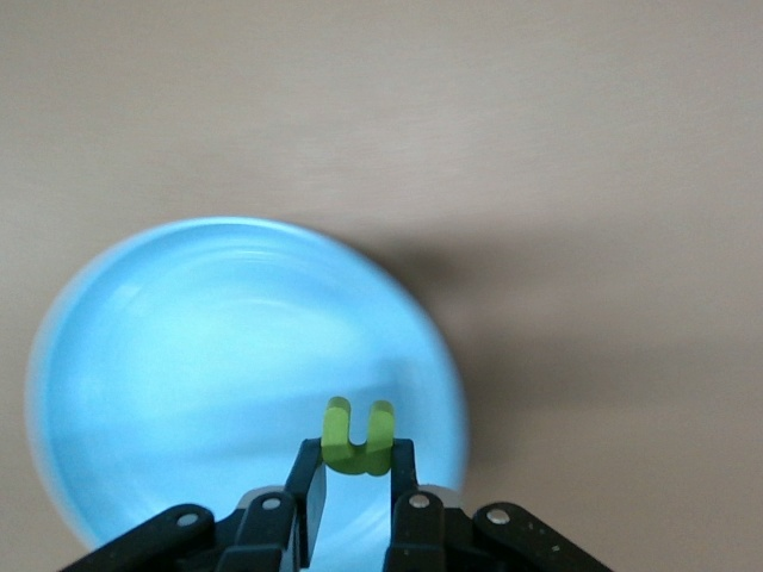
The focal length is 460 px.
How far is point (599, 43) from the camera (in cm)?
19.1
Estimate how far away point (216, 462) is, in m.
0.235
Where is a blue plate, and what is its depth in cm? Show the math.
Pixel: (194, 354)
Opposite edges: (29, 400), (437, 335)
Apparent span = √((437 − 29)² + (400 − 335)²) = 413 px
Physical span ≈ 19.9 cm
Distance = focal length × physical span ÷ apparent span = 460 × 19.9 ÷ 413 = 22.2 cm
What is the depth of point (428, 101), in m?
0.201
